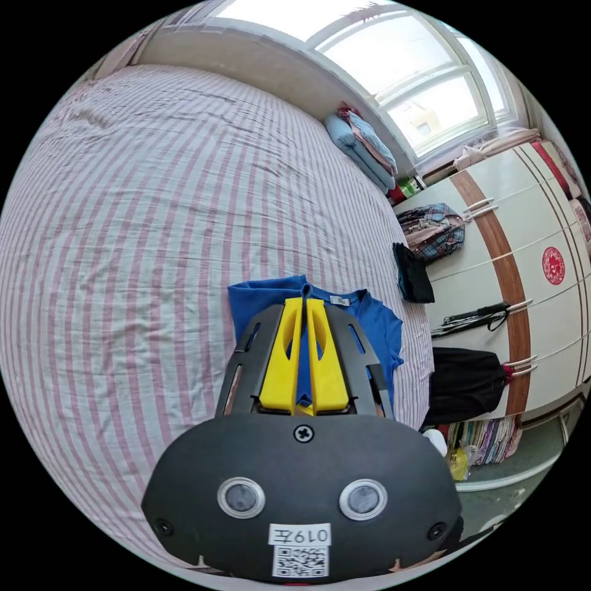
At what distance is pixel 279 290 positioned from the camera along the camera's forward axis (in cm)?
46.9

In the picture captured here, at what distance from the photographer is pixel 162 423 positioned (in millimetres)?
241

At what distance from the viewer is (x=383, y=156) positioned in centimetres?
135.3

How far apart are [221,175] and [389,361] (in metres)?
1.05

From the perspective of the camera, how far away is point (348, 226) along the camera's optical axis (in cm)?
85.4

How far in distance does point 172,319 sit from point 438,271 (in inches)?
119.09

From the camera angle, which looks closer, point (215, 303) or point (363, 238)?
point (215, 303)

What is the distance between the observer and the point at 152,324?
290mm

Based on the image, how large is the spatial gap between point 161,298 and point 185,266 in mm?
96

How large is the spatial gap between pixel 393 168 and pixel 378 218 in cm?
101.6

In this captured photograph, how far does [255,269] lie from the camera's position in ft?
1.56

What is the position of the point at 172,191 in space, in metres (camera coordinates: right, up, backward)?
(-0.353, 0.306, -0.355)

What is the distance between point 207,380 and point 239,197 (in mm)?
538

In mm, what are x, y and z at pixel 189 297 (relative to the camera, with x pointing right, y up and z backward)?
(-249, 6, -356)

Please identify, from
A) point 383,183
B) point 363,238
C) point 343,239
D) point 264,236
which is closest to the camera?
point 264,236

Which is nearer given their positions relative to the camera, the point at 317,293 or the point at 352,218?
the point at 317,293

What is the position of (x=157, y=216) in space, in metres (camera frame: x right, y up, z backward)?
(-0.356, 0.213, -0.327)

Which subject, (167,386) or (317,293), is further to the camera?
(317,293)

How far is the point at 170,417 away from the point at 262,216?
614 mm

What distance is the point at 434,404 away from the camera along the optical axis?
1701 mm

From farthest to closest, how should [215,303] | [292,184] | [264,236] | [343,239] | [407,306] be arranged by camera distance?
[407,306] > [343,239] > [292,184] > [264,236] > [215,303]

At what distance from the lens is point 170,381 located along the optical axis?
285 millimetres

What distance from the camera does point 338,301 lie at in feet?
2.02
